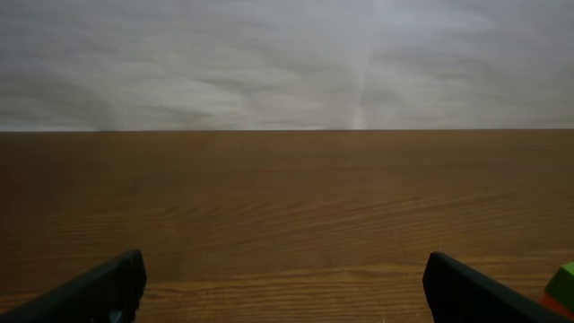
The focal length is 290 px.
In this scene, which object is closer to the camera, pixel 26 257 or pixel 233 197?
pixel 26 257

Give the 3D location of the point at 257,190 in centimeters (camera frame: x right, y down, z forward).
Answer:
(-3.5, 4.3, 44.3)

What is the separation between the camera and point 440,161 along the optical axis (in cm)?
55.1

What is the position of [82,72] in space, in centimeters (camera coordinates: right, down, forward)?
(-37.6, -17.1, 54.5)

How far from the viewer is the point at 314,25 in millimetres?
559

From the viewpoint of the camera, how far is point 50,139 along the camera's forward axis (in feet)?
1.841

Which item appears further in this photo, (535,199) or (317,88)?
(317,88)

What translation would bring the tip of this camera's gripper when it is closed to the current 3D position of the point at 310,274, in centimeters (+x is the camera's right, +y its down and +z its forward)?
(3.2, 8.4, 21.2)

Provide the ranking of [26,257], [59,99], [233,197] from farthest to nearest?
[59,99], [233,197], [26,257]

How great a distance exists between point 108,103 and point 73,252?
0.357 meters

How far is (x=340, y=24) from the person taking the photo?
563mm

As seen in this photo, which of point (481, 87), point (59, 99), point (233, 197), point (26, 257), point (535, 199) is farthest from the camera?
point (481, 87)

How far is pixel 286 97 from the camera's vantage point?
0.622 m

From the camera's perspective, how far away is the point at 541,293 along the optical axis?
299 millimetres

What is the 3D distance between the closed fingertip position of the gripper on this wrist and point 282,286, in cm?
21.7

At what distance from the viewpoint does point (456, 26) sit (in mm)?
588

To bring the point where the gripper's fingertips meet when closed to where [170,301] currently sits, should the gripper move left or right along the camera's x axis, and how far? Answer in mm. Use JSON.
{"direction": "left", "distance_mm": 104}

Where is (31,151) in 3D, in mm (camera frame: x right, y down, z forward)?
(-447, -20, 518)

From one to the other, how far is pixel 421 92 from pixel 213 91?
0.459 metres

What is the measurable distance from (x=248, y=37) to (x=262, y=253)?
411mm

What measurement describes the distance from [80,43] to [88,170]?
0.791 feet

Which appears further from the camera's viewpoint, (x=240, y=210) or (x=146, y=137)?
(x=146, y=137)

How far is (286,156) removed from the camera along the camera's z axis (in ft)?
1.783

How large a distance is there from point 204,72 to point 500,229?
0.553 meters

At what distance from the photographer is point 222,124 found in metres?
0.634

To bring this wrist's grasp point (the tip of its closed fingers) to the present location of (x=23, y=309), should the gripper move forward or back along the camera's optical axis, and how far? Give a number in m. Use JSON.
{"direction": "back", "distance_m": 0.034}

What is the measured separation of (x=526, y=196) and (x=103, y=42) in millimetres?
768
